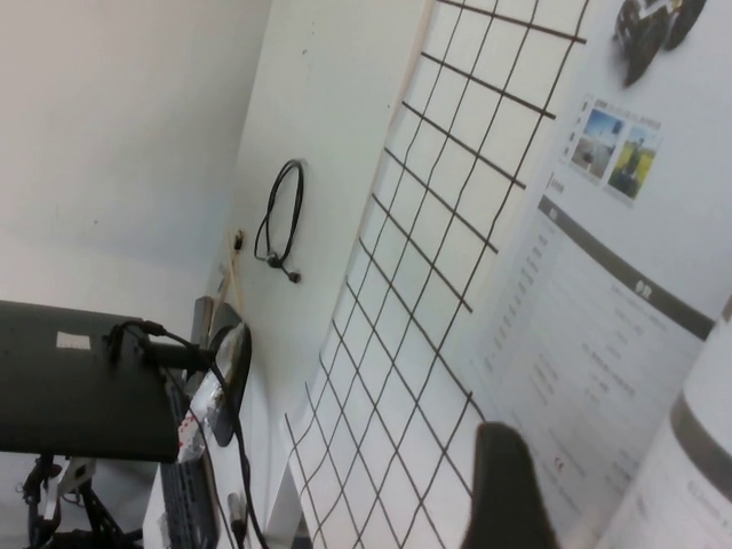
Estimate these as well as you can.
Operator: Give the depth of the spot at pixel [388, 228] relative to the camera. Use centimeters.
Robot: 56.5 cm or so.
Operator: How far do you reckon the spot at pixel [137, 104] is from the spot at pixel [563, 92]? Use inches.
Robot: Somewhere around 41.0 in.
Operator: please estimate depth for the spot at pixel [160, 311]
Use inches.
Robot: Close to 58.6 in.
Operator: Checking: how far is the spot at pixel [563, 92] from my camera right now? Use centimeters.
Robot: I'd estimate 37.7 cm.
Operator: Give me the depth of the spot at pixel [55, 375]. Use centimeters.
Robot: Somewhere near 85.4 cm.
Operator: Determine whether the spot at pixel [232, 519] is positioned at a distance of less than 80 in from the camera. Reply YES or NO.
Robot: YES
